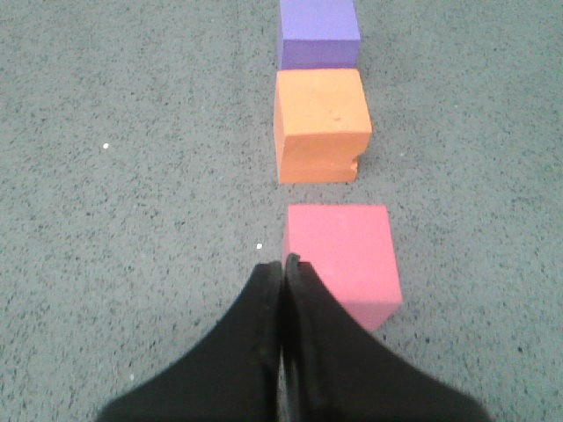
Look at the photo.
- How far is point (320, 313) from me, looking through this camera?
- 0.089 m.
- Range to point (403, 243)?
- 0.312 m.
- Which lies at the greater depth: point (338, 188) or point (170, 14)?
- Point (170, 14).
- What's the spatial distance between point (338, 188) and point (78, 142)?
- 0.208 m.
- How far apart, point to point, are point (380, 345) and point (320, 313)?
- 0.016 m.
- What is the depth value of point (78, 142)?
- 0.343 m.
